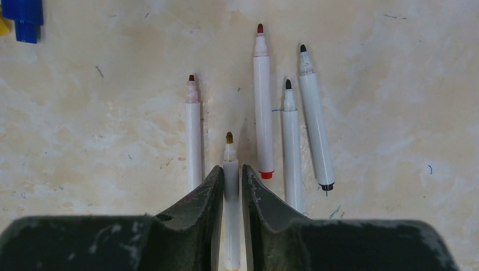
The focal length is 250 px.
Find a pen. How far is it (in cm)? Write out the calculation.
Position in the image: (308, 79)
Opposite edges: (302, 44), (327, 191)
Size in pixels = sqrt((327 - 302)^2 + (191 - 44)^2) = 149 px
Physical size ≈ 8.7 cm
Distance from the camera = focal length * physical size / size in pixels = 250 * 8.7 / 149 = 14.6 cm
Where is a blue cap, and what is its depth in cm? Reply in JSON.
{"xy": [29, 11], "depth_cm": 12.9}
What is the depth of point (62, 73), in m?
0.145
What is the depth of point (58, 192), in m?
0.165
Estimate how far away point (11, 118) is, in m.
0.153
